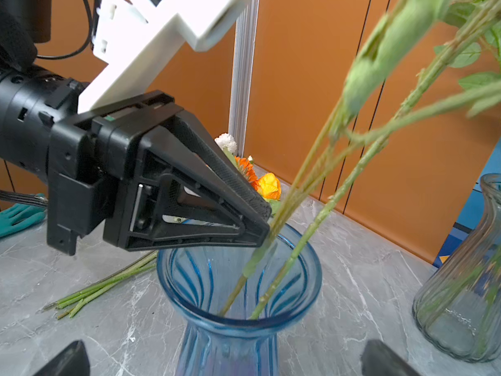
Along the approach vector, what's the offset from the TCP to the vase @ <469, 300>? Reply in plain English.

Ignoring sideways offset, the vase @ <469, 300> is ahead of the fingertips along the approach axis by 0.201 meters.

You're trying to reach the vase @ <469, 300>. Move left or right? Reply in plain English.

To reach the vase @ <469, 300>, the hand has to go right.

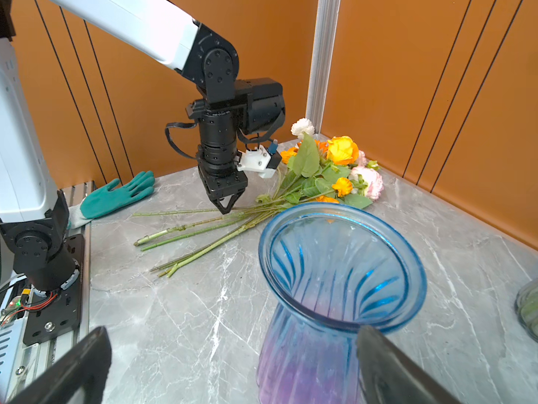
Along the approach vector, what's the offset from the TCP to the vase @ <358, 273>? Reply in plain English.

Ignoring sideways offset, the vase @ <358, 273> is ahead of the fingertips along the approach axis by 0.084 meters.

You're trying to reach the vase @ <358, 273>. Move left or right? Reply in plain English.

To reach the vase @ <358, 273>, the hand has to go right.

